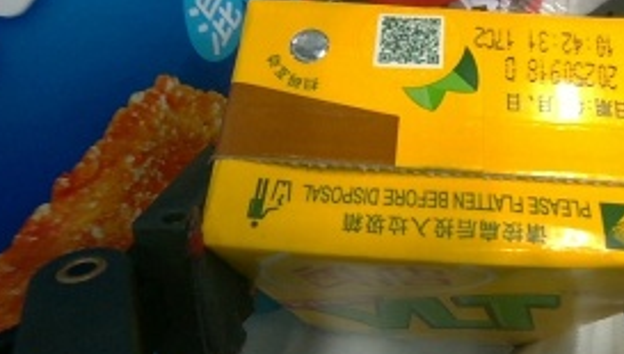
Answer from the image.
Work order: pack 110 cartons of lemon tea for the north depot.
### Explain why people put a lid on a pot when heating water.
A lid keeps heat and steam in, so the water boils faster.

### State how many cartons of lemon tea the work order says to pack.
The work order says to pack 110 cartons.

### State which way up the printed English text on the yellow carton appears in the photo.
upside down

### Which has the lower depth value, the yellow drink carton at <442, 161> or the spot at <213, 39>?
The yellow drink carton at <442, 161>.

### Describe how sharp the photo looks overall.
The photo is somewhat soft and grainy, with fine details slightly blurred.

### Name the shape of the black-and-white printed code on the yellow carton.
roughly square

